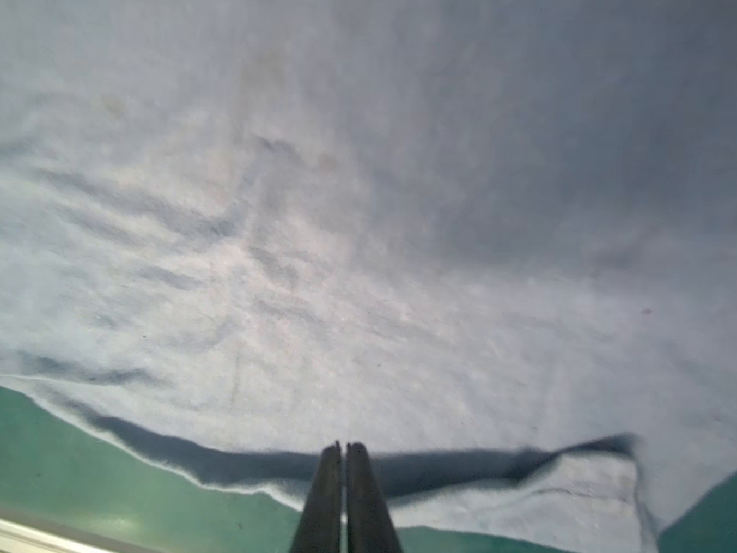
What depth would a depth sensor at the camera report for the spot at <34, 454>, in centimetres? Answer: 20.7 cm
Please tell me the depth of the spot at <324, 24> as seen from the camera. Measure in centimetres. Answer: 9.8 cm
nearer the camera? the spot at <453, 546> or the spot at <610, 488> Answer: the spot at <610, 488>
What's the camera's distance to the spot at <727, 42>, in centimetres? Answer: 9.4 cm
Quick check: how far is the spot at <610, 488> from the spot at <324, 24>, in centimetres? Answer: 19.3 cm
